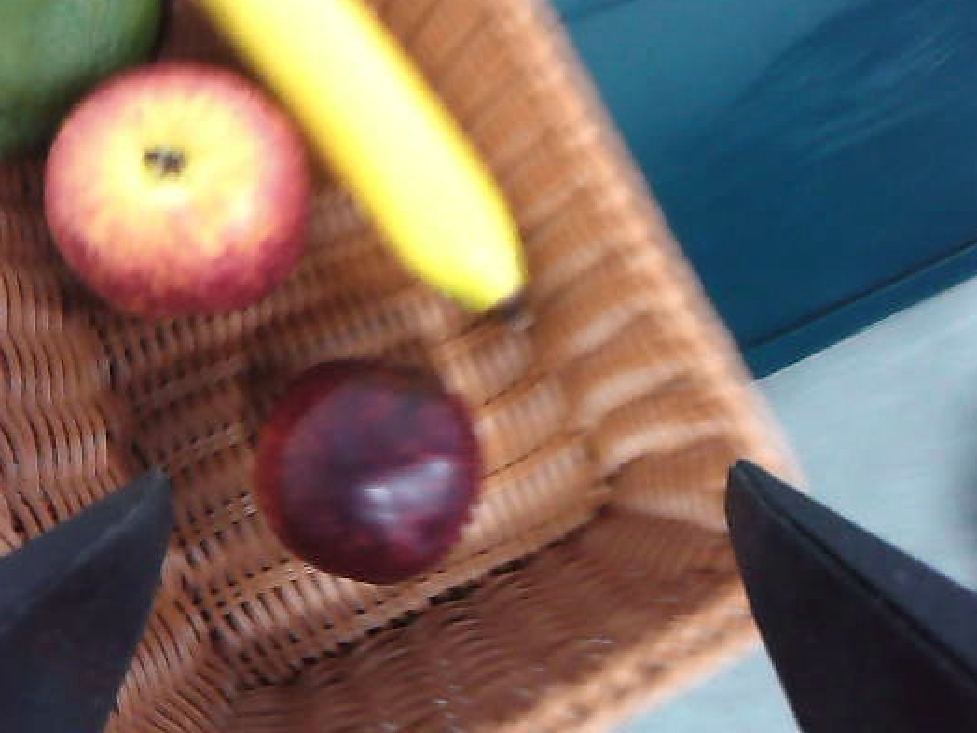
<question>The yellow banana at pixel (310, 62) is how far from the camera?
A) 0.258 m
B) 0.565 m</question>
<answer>A)</answer>
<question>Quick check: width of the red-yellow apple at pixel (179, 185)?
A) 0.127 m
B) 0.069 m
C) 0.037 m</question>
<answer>B)</answer>
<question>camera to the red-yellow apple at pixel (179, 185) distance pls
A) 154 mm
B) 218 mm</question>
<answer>B)</answer>
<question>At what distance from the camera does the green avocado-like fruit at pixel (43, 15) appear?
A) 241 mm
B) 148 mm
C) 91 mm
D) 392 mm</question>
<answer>A)</answer>
